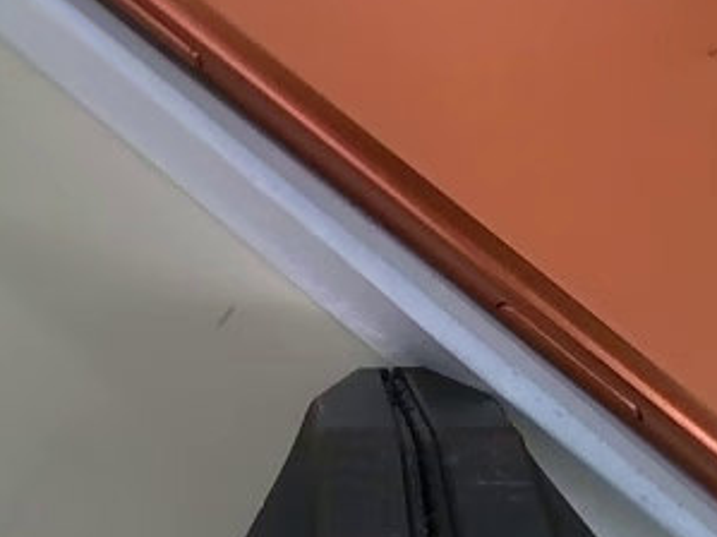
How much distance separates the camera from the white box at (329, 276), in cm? 9.4 centimetres.
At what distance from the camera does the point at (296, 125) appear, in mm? 90 millimetres.
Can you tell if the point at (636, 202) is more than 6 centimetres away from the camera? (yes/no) Yes.
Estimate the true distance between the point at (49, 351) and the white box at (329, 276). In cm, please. 3.0 centimetres.
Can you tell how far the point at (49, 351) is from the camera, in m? 0.095 metres.
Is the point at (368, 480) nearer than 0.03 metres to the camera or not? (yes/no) No.
